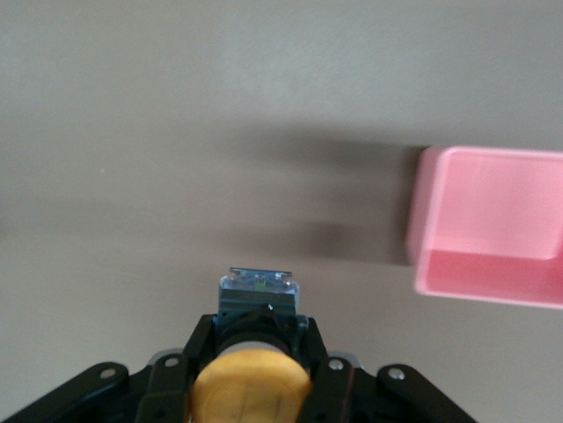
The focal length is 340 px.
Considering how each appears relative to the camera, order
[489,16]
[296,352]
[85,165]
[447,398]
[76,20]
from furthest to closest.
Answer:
1. [85,165]
2. [76,20]
3. [489,16]
4. [296,352]
5. [447,398]

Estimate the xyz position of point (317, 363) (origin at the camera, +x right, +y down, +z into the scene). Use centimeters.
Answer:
(1.2, 5.2, 11.7)

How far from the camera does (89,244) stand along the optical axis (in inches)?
14.07

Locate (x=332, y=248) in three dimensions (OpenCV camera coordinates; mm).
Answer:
(46, 34, 326)

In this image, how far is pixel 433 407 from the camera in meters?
0.094

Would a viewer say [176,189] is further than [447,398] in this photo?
Yes

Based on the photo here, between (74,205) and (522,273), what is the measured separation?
424mm

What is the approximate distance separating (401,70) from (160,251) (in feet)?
0.923

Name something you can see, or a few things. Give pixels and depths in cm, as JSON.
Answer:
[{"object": "pink bin", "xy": [493, 229], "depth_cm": 30.2}, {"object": "yellow button", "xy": [251, 383], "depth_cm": 10.3}]

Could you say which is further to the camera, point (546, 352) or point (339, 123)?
point (546, 352)

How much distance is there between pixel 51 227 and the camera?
0.357m

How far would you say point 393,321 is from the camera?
341 mm

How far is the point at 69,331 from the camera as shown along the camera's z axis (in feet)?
1.294

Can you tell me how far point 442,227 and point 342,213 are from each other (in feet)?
0.296

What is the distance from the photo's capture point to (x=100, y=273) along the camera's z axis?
0.366 m

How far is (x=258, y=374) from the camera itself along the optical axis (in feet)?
0.339

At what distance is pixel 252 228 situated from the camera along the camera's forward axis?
1.083ft

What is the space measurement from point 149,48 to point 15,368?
420 mm
